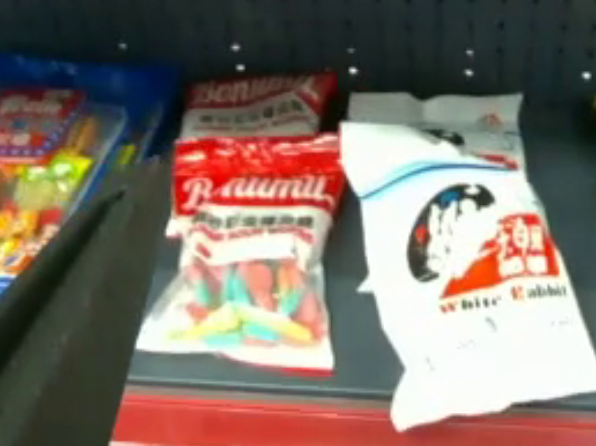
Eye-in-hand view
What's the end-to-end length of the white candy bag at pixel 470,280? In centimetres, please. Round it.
15 cm, roughly.

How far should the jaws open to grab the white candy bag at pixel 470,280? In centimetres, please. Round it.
About 10 cm, judging by the image.

